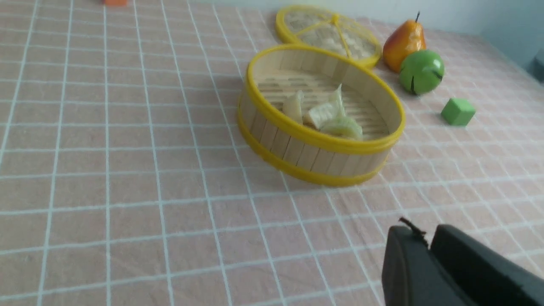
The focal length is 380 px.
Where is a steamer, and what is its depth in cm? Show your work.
Location: (298, 147)
Edge pixels: (244, 83), (390, 150)
Apparent size = √((390 - 244)² + (150 - 83)²) = 161 px
True size ≈ 19.6 cm
Depth = focal length × true size / apparent size = 380 × 19.6 / 161 = 46.3 cm
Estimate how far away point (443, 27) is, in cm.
100.1
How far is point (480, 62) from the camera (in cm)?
100.7
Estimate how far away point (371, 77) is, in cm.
55.2
